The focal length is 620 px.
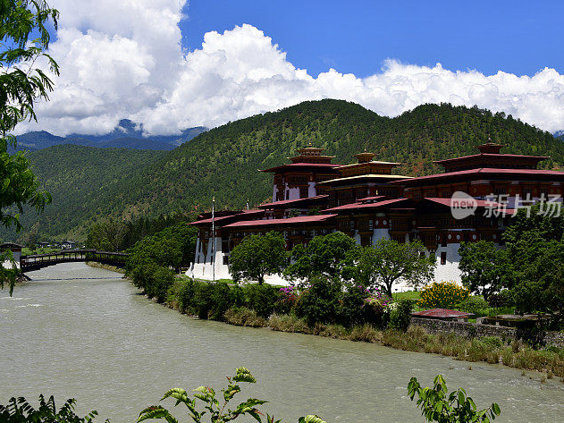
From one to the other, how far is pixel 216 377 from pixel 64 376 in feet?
27.9

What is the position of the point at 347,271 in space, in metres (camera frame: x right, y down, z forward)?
(5.40, 4.94, 50.95)

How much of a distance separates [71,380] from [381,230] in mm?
37666

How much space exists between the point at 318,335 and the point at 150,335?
13.2 m

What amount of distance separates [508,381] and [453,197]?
39.5 m

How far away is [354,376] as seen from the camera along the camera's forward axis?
34.1 m

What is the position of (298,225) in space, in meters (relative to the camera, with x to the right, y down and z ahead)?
(2.12, 1.77, 76.38)

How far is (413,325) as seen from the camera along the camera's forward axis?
43577mm

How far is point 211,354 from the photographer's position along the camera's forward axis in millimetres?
40712

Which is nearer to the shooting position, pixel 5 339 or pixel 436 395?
pixel 436 395

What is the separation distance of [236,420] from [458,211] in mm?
36720

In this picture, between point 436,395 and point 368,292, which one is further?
point 368,292

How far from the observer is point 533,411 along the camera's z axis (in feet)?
87.9

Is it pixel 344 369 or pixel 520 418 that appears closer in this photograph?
pixel 520 418

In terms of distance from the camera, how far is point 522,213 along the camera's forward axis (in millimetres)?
52724

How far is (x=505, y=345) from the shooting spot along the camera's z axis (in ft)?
123

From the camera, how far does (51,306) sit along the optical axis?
6984cm

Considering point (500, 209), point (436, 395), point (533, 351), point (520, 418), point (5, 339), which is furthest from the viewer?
point (500, 209)

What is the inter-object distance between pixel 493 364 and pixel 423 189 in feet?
132

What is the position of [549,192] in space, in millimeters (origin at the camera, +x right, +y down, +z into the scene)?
(31180, -2189, 71509)

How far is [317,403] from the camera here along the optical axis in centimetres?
2883

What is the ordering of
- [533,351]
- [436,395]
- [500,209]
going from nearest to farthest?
1. [436,395]
2. [533,351]
3. [500,209]

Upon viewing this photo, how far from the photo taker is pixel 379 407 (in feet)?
91.6
